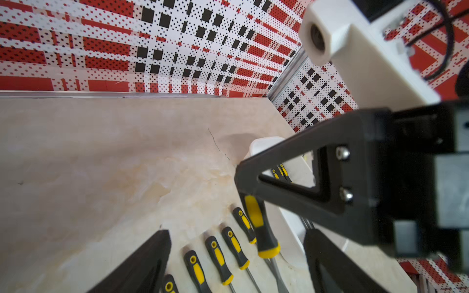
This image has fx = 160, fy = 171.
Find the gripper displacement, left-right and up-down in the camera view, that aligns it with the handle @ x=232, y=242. left 0.8 centimeters and down 15.7 centimeters
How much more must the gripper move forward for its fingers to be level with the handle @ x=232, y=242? 10.3 centimeters
